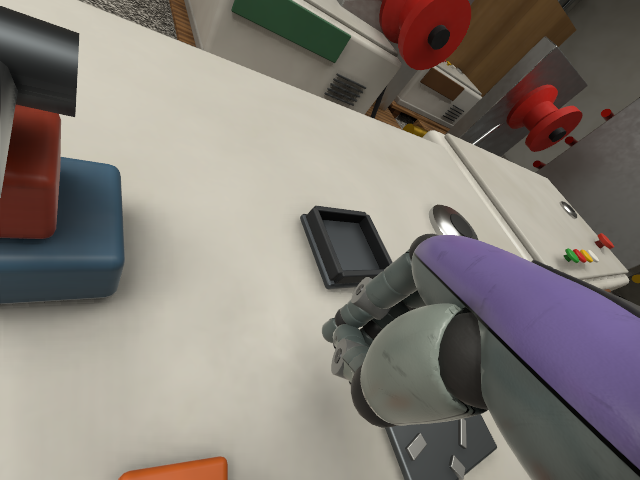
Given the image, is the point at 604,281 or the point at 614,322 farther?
the point at 604,281

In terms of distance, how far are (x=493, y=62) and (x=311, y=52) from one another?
3.026 m

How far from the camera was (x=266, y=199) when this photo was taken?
37.8 centimetres

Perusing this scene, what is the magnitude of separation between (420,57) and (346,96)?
51.8 cm

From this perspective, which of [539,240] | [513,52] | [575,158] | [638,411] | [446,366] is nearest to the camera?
[638,411]

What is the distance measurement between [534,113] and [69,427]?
11.653ft

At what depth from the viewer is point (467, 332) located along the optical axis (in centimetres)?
7.5

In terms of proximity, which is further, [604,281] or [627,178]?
[627,178]

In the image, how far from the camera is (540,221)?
1320mm

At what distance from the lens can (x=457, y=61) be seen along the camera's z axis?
11.789 ft

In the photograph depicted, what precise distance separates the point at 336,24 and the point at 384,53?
403mm

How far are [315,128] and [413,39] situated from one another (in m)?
1.802

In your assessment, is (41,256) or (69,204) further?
(69,204)

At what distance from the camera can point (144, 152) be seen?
0.320 meters

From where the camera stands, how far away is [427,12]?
71.29 inches

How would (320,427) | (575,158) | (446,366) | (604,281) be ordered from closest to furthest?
1. (446,366)
2. (320,427)
3. (604,281)
4. (575,158)

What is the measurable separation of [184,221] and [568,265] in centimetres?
136.1

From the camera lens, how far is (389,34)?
2.178 metres

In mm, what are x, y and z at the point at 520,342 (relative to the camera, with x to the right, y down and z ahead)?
(38, 20, 61)

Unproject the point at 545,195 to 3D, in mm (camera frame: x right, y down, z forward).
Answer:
(1196, -236, 1698)

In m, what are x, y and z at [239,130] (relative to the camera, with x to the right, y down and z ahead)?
(-0.107, -0.146, 0.427)

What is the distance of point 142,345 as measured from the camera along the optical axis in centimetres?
22.2

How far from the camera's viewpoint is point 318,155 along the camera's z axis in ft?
1.650
